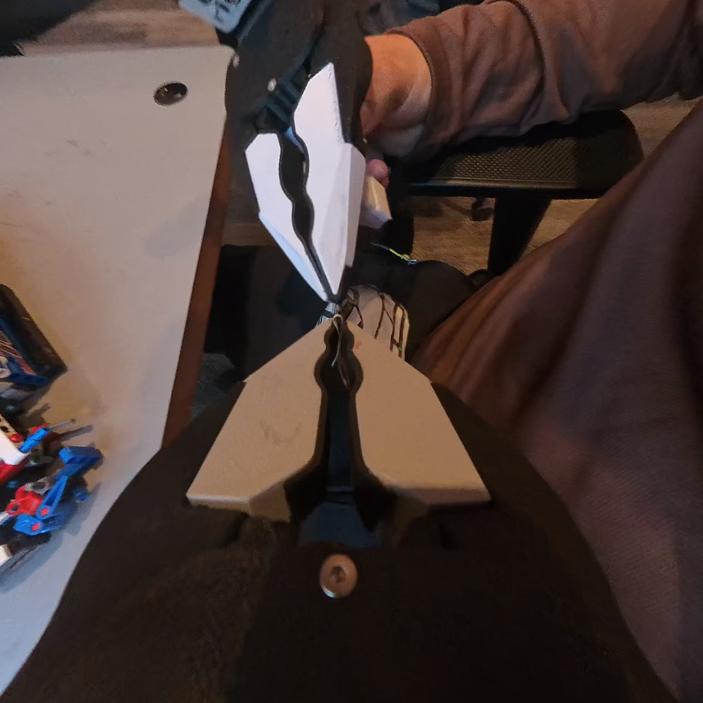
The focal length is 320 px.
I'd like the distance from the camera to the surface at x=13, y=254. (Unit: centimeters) 25.8 cm
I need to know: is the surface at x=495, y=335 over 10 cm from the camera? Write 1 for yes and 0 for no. 1
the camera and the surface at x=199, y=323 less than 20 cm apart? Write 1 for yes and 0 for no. 0
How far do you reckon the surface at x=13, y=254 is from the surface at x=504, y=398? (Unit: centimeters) 39.0 cm
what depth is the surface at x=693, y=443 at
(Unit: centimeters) 11.0 cm
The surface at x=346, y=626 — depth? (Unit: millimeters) 44 mm
